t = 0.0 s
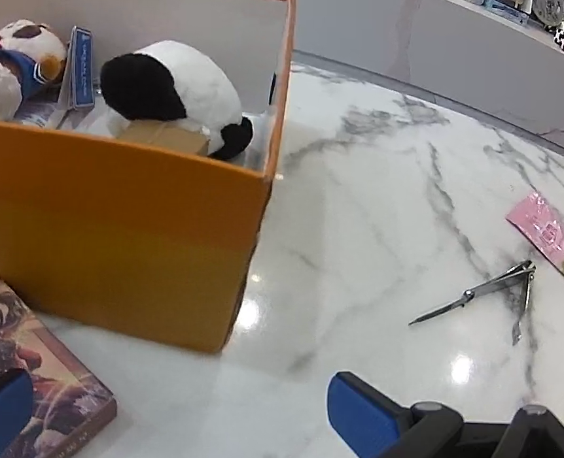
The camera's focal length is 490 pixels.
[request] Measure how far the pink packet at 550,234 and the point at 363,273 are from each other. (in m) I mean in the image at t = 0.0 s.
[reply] 0.20 m.
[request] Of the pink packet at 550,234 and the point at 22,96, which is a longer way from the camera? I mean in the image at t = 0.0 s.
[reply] The pink packet at 550,234.
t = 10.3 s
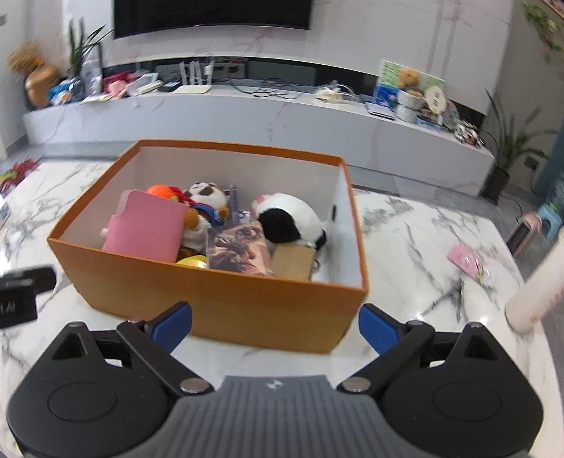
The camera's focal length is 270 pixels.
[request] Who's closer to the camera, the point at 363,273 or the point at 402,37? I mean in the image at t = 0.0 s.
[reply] The point at 363,273.
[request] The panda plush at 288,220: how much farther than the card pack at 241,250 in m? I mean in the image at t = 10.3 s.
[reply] 0.04 m.
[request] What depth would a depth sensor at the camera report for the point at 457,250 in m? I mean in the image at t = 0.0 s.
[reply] 0.33 m.
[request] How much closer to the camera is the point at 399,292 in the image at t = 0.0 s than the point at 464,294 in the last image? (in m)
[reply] 0.05 m.
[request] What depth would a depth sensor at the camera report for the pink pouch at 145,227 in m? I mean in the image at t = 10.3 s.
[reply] 0.24 m.
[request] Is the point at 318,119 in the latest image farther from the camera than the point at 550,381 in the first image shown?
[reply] Yep.
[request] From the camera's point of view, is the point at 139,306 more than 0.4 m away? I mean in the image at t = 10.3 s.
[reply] Nope.
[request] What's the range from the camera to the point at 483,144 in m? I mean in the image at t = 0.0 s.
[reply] 0.45 m.
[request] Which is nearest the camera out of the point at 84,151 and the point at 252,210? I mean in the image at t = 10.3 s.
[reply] The point at 252,210.
